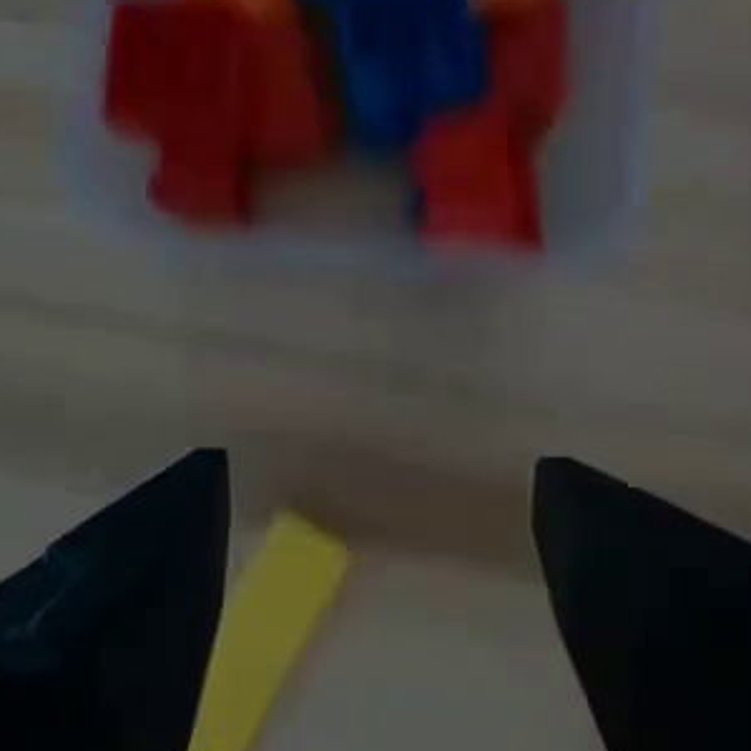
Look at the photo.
Prompt: If the yellow block at (x=292, y=576) is dragged toward the red block at (x=470, y=151), which side of the yellow block at (x=292, y=576) trails, left or right?
Response: Left.

Prompt: Two claims: the blue block at (x=410, y=33) is to the left of the yellow block at (x=292, y=576), or the blue block at (x=410, y=33) is to the right of the yellow block at (x=292, y=576), from the camera's view. Which direction appears in the true claim: left or right?
Response: Right.

